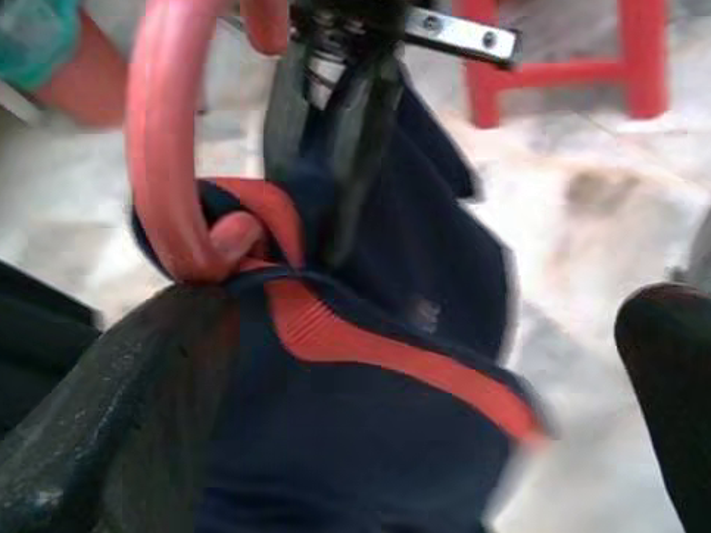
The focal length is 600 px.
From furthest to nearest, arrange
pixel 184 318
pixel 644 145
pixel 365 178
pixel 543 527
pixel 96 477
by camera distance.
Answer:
pixel 644 145, pixel 543 527, pixel 365 178, pixel 184 318, pixel 96 477

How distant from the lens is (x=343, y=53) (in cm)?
20.2

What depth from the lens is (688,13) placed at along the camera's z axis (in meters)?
1.00

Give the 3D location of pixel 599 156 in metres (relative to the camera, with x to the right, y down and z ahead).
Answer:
(0.406, -0.182, 0.965)

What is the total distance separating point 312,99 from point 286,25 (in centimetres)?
9.2

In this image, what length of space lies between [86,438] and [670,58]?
114.4cm

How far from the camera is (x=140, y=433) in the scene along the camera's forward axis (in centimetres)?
6.4

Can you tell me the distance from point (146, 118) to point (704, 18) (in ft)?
3.86

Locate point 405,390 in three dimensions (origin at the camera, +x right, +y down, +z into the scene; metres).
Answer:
(0.014, 0.034, 0.163)

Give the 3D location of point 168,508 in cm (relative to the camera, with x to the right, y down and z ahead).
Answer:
(-2.2, 2.9, 7.2)

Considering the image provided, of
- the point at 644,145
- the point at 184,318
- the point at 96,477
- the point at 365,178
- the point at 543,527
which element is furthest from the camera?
the point at 644,145

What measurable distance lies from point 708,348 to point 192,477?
6.9 centimetres

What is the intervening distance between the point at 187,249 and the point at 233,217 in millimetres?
21

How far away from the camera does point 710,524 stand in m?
0.07

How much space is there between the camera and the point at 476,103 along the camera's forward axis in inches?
40.51

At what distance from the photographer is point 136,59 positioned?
0.08 m

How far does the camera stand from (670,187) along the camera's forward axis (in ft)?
2.97

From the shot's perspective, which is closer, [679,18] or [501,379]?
[501,379]

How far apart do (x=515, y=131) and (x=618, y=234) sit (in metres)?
0.26

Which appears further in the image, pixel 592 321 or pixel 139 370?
pixel 592 321

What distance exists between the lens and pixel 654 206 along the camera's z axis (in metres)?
0.90

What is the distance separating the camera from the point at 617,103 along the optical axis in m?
0.99

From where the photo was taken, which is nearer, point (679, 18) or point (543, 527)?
point (543, 527)
